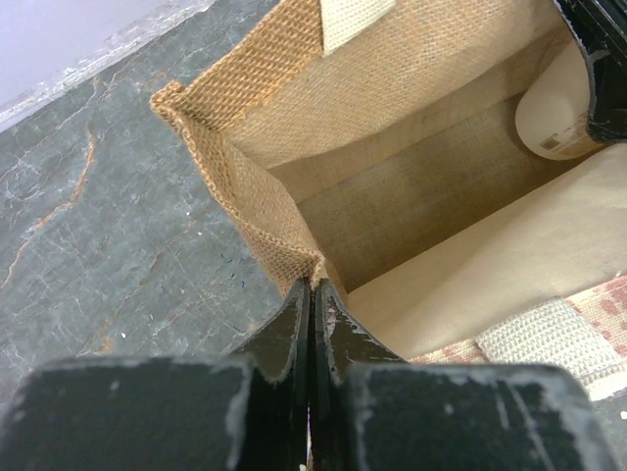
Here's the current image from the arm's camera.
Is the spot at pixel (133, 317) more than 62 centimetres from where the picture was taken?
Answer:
No.
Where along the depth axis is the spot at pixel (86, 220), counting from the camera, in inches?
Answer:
15.4 inches.
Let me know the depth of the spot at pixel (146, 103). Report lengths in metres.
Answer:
0.402 metres.
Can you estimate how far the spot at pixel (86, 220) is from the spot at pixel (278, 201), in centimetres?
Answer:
30.9 centimetres.
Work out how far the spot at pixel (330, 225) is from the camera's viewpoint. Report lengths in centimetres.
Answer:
35.9 centimetres.
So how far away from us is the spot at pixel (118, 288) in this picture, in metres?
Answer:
0.377 metres.
